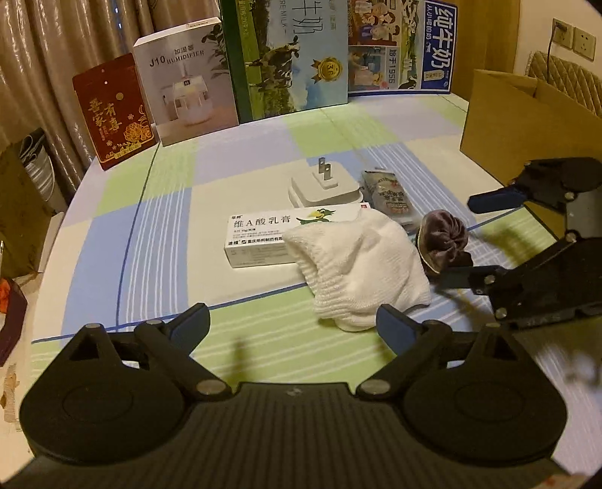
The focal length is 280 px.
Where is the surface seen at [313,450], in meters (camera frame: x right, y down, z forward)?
(0.004, 0.040, 0.042)

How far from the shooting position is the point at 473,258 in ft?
0.727

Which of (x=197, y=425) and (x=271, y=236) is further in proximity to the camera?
(x=271, y=236)

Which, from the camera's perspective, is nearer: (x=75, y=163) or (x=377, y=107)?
(x=377, y=107)

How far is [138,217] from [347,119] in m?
0.339

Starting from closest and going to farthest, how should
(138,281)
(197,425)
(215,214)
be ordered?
(197,425)
(138,281)
(215,214)

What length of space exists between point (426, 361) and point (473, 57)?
2.915 ft

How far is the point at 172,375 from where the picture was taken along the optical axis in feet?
0.211

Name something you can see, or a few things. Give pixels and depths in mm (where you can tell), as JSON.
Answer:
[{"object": "blue milk box", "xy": [402, 49], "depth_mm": 432}, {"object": "white ointment box", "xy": [271, 237], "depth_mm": 221}, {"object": "white plug adapter", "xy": [325, 186], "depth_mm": 254}, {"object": "brown cardboard box", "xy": [526, 120]}, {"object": "clear snack packet", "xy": [391, 196]}, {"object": "dark velvet scrunchie", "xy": [443, 237], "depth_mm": 193}]

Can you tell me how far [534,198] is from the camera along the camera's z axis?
15.5 centimetres

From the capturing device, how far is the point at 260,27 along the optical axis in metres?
0.324

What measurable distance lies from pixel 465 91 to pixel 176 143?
2.620 ft

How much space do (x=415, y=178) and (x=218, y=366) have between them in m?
0.284

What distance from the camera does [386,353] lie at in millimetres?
176

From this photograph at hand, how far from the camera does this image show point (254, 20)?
0.313 m

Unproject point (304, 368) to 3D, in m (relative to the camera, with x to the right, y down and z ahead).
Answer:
(0.007, 0.087, 0.175)

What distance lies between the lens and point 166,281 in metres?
0.231

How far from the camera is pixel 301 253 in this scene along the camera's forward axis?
19.2cm
